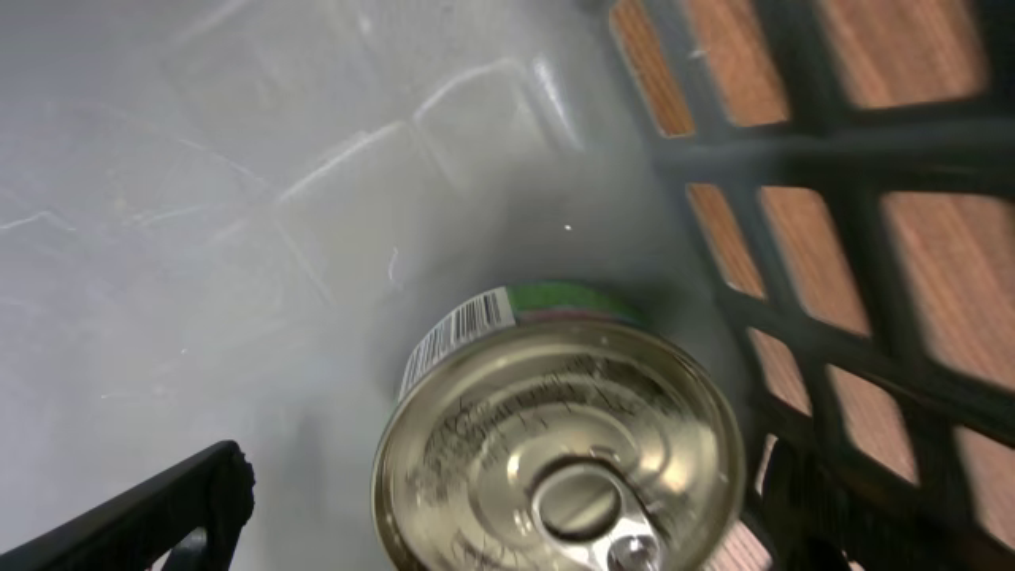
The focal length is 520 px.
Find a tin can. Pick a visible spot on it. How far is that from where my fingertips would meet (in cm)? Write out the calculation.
Where the fingertips would meet: pixel (503, 468), depth: about 9.5 cm
Tin can: pixel (559, 465), depth: about 10.0 cm
Ahead = object depth - fingertip depth = 10.0 - 9.5 = 0.5 cm
Right of the fingertips: about 1.1 cm
Down from the fingertips: about 0.1 cm
Total distance = sqrt(ahead^2 + right^2 + down^2) = sqrt(0.5^2 + 1.1^2 + 0.1^2) = 1.2 cm
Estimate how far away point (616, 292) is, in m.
0.128
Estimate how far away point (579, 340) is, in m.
0.098
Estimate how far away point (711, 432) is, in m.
0.103
